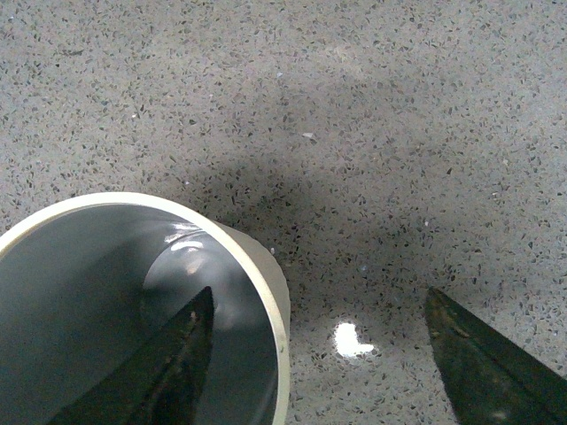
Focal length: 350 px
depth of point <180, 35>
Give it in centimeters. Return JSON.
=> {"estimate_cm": 18.5}
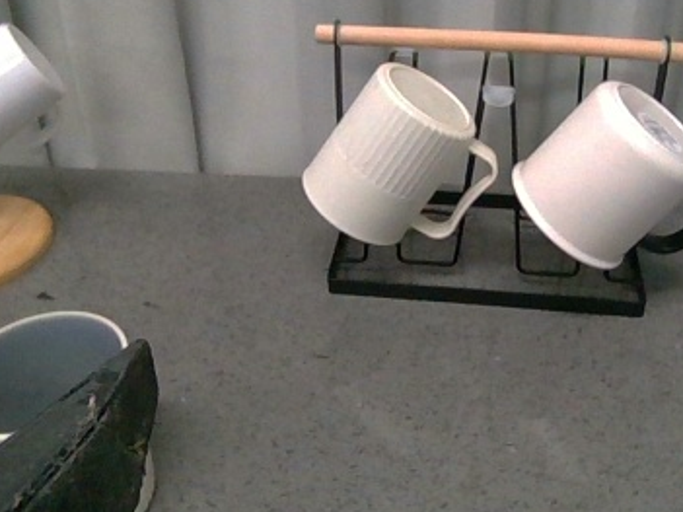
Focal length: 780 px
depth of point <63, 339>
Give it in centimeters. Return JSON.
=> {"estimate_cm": 41.1}
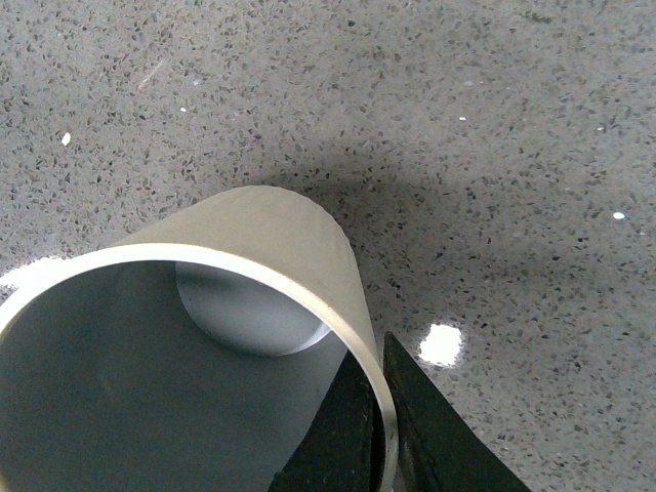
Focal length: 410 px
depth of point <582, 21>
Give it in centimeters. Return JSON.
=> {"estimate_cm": 16.0}
